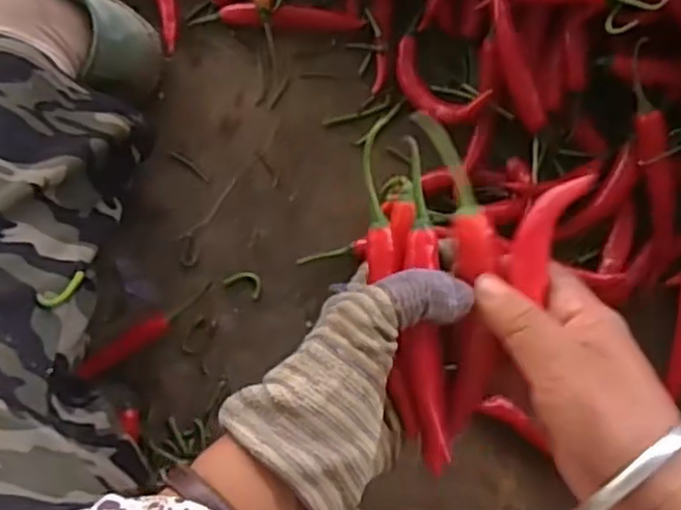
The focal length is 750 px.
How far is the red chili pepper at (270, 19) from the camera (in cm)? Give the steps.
Endpoints: (194, 20), (362, 30)
Physical size ≈ 12.1 cm
Size in the image = √((362 − 194)² + (30 − 20)²) = 168 px
Distance = focal length × physical size / size in the image = 750 × 12.1 / 168 = 54.0 cm
